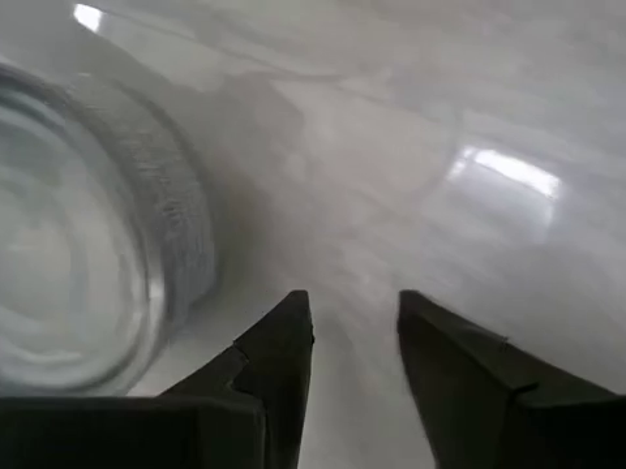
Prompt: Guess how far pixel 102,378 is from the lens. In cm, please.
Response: ~10.8 cm

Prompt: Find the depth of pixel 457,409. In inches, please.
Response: ~3.0 in

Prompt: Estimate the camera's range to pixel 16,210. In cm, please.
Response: ~10.6 cm

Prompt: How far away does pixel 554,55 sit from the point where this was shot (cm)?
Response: ~10.0 cm

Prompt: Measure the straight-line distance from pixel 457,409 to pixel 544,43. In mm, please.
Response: ~89 mm

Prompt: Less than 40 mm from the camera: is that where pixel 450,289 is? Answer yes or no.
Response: No

